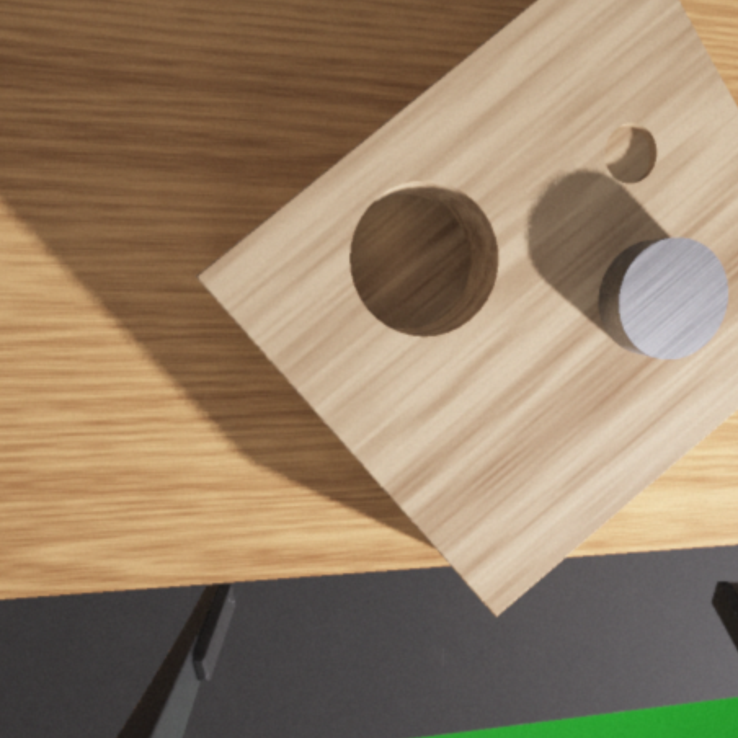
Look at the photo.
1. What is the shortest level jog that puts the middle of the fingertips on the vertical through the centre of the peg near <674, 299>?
9.3 cm.
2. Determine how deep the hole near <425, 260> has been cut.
2.9 cm.
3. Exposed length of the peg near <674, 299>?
1.2 cm.
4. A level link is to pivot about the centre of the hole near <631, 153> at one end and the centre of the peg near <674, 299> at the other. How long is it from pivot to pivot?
4.2 cm.
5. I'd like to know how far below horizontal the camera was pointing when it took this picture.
79 deg.
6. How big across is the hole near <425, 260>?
4.3 cm.
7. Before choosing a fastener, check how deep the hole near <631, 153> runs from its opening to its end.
0.4 cm.
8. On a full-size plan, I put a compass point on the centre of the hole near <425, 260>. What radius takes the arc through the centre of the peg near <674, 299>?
7.1 cm.
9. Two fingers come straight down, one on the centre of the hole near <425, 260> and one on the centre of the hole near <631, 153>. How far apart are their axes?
6.8 cm.
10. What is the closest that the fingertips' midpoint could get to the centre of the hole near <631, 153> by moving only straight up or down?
11.8 cm.
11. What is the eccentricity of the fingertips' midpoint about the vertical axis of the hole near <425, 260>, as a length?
6.9 cm.
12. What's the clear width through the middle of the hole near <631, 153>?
1.7 cm.
